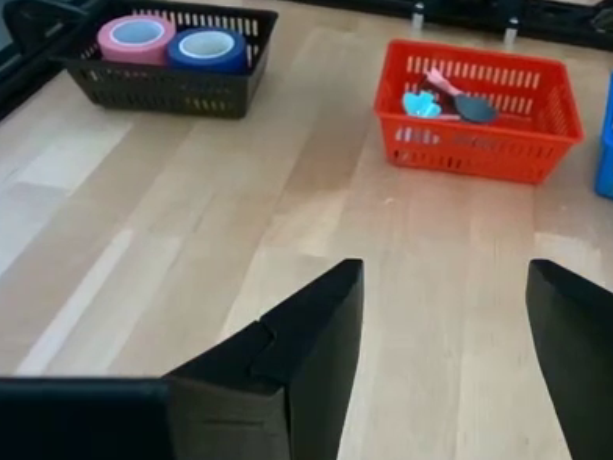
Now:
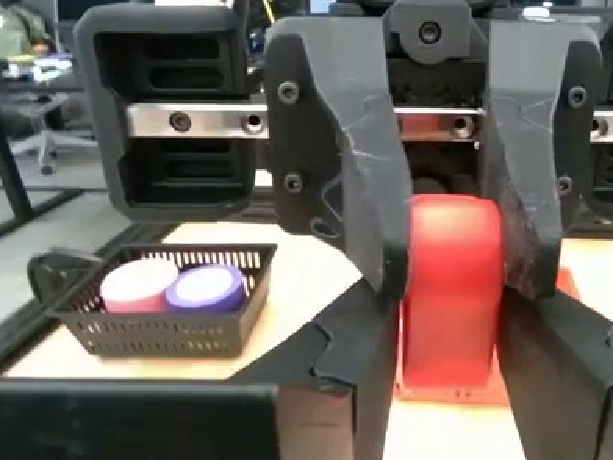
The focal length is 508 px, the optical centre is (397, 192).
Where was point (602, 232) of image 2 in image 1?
[595, 40]
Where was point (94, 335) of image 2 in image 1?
[97, 84]
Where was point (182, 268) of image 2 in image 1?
[178, 28]
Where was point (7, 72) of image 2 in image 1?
out of view
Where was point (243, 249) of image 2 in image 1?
[241, 15]
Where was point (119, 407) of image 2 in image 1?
on the gripper
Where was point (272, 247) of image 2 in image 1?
[273, 16]
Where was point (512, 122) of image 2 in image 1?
out of view
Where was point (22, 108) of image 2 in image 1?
out of view
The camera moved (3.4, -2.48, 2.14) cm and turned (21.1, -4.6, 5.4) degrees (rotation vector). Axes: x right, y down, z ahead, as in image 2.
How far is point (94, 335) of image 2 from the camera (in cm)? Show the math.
In image 1: (97, 84)
Lens distortion: small
With the camera's turn undone = (97, 84) rotated by (-21.1, 4.6, -5.4) degrees = (150, 300)
Disparity in x = 150 - 94 = 56 px
Pixels from centre = 150 - 397 = -247 px
Depth = (focal length * move right - pixels from centre * move ahead) / disparity = (508 * 3.4 - (-247) * 2.14) / 56 = (1727.2 - (-528.58)) / 56 = 2255.78 / 56 = 40.3 cm
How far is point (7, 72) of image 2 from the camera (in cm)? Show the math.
In image 1: out of view, so can't triangulate
Depth ~ 202.7 cm
